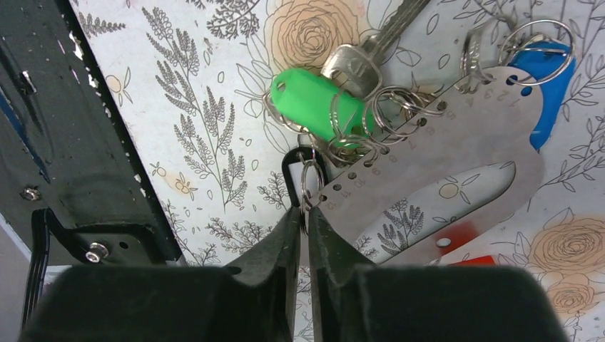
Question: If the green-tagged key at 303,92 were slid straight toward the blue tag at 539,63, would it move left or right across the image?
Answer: Right.

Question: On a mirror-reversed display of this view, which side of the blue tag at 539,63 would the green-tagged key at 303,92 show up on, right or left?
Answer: Right.

